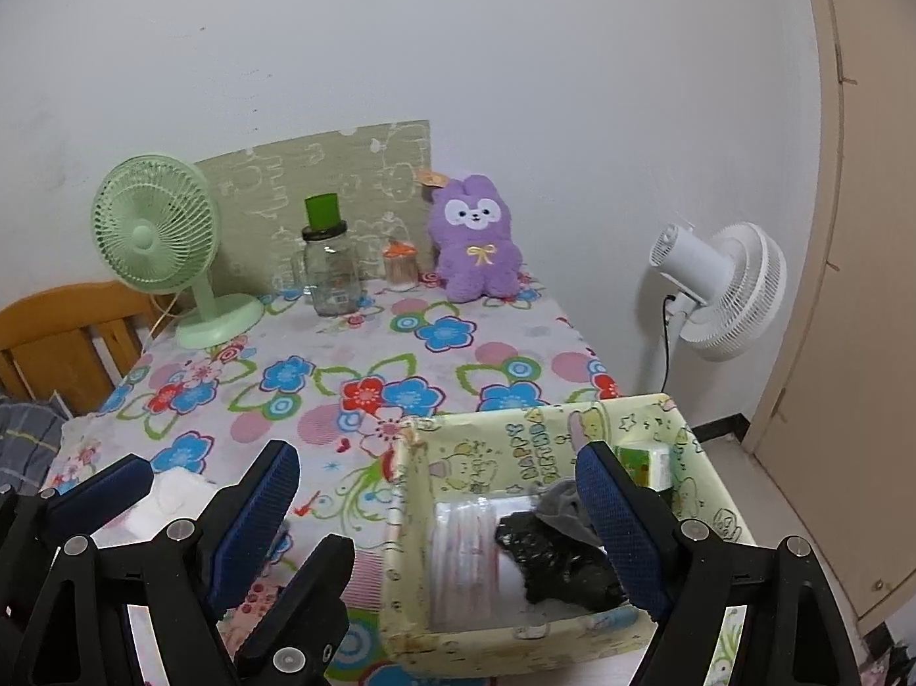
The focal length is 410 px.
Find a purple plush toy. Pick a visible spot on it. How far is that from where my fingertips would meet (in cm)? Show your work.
Where the fingertips would meet: pixel (439, 449), depth ≈ 12.9 cm
Purple plush toy: pixel (470, 224), depth ≈ 62.4 cm
Ahead = object depth − fingertip depth = 62.4 − 12.9 = 49.5 cm
Right of the fingertips ≈ 5.4 cm
Down from the fingertips ≈ -21.7 cm
Distance = √(ahead² + right² + down²) = √(49.5² + 5.4² + (-21.7)²) = 54.3 cm
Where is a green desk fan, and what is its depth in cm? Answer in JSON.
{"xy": [156, 218], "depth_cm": 43.8}
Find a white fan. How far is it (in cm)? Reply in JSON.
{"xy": [729, 277], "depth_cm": 60.8}
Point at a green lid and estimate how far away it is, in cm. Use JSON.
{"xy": [324, 212], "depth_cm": 56.9}
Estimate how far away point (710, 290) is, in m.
0.632
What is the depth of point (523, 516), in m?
0.257
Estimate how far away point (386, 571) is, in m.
0.173
